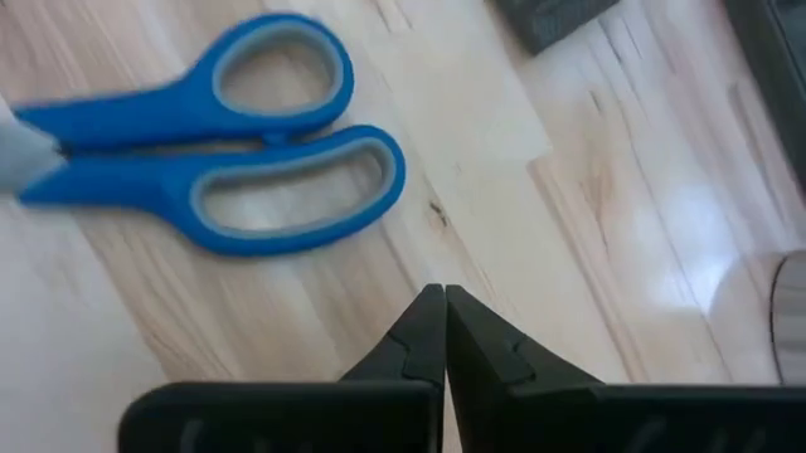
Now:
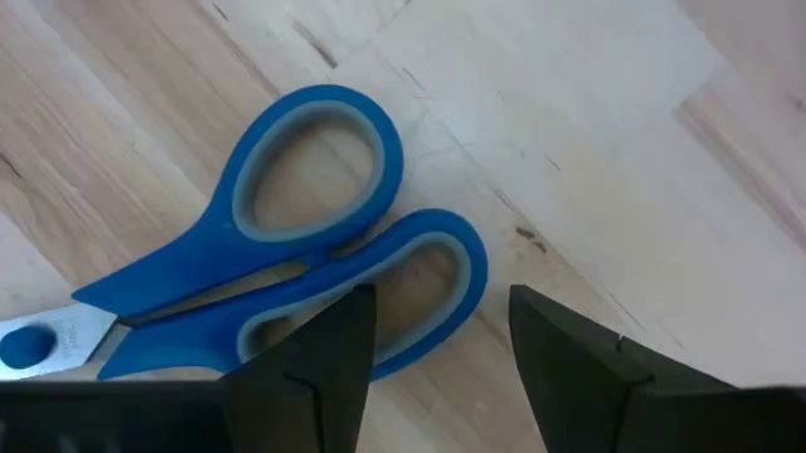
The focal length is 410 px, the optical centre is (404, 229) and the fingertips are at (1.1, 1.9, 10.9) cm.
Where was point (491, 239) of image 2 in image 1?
[413, 203]
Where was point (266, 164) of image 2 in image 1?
[247, 57]
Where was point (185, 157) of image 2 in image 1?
[185, 46]
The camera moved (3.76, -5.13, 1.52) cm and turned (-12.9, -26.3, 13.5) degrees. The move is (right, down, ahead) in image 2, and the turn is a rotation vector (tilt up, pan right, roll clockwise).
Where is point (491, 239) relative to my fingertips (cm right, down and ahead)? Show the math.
In image 1: (413, 203)
Lens distortion: small
Without the rotation = (413, 203) rotated by (12.9, 26.3, -13.5) degrees = (602, 70)
Shift in y = 70 - 239 = -169 px
Pixels from centre = 70 - 229 = -159 px
Depth = (focal length × move down - pixels from centre × move ahead) / shift = (410 × (-5.13) - (-159) × 1.52) / (-169) = (-2103.3 - (-241.68)) / (-169) = -1861.62 / (-169) = 11.0 cm
Right of the camera = (x - centre x) × depth / focal length = (491 - 404) × 11.0 / 410 = 2.3 cm
Down from the camera = (y - centre y) × depth / focal length = (239 - 229) × 11.0 / 410 = 0.3 cm
From the fingertips = (right, down, depth) - fingertips = (2.3, 0.3, 11.0) - (1.1, 1.9, 10.9) = (1.2, -1.6, 0.1) cm
Between the fingers? maybe
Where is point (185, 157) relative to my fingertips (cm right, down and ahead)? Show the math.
In image 1: (185, 46)
Lens distortion: small
Without the rotation = (185, 46) rotated by (12.9, 26.3, -13.5) degrees = (334, -5)
Shift in y = -5 - 157 = -162 px
Pixels from centre = -5 - 229 = -234 px
Depth = (focal length × move down - pixels from centre × move ahead) / shift = (410 × (-5.13) - (-234) × 1.52) / (-162) = (-2103.3 - (-355.68)) / (-162) = -1747.62 / (-162) = 10.8 cm
Right of the camera = (x - centre x) × depth / focal length = (185 - 404) × 10.8 / 410 = -5.8 cm
Down from the camera = (y - centre y) × depth / focal length = (157 - 229) × 10.8 / 410 = -1.9 cm
From the fingertips = (right, down, depth) - fingertips = (-5.8, -1.9, 10.8) - (1.1, 1.9, 10.9) = (-6.9, -3.8, -0.1) cm
Between the fingers? no
